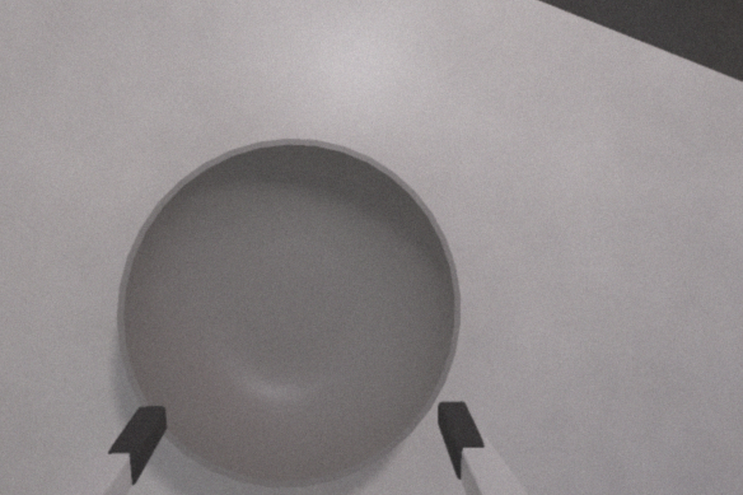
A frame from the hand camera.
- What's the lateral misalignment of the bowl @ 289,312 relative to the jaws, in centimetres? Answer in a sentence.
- Centering the tool tip on the bowl @ 289,312 calls for a sideways translation of 1.6 cm left.
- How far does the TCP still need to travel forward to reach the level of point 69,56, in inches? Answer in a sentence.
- Measured along the approach axis, the fingertips are short of point 69,56 by 5.9 in.
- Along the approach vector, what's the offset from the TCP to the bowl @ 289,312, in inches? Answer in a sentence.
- The approach depth from the fingertips to the bowl @ 289,312 is about 4.8 in.
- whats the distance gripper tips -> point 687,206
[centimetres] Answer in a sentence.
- From the fingertips, the distance to point 687,206 comes to 28.4 cm.
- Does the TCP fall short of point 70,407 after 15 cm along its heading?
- nope
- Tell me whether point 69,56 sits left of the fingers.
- yep
